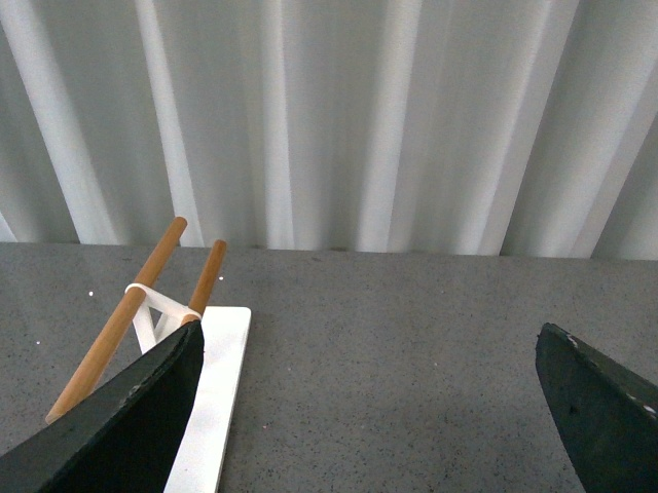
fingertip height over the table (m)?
around 0.272 m
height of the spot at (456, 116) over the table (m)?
around 0.216 m
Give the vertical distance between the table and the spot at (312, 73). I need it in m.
around 0.269 m
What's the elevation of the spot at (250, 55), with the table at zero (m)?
around 0.284 m
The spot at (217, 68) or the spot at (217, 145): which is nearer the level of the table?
the spot at (217, 145)
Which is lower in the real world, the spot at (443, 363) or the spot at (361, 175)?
the spot at (443, 363)
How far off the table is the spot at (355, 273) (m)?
around 0.000 m
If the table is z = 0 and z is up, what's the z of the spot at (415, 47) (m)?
around 0.304 m
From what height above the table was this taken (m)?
around 0.342 m
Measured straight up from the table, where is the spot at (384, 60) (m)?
around 0.287 m
